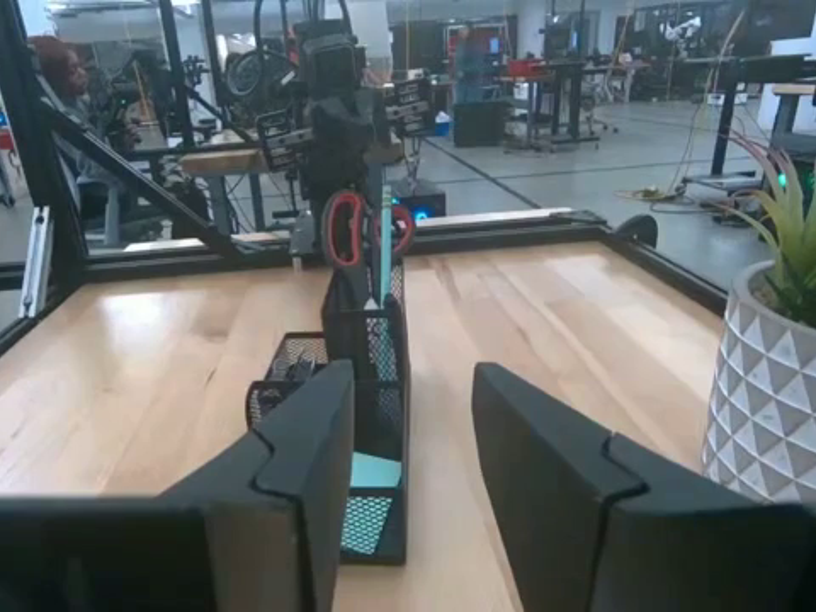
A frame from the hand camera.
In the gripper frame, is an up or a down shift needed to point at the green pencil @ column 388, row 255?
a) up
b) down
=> b)
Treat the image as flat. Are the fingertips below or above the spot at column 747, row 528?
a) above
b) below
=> a)
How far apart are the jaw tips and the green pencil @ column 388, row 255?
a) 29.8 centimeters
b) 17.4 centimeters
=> a)
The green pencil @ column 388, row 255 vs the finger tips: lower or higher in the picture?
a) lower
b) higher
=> b)
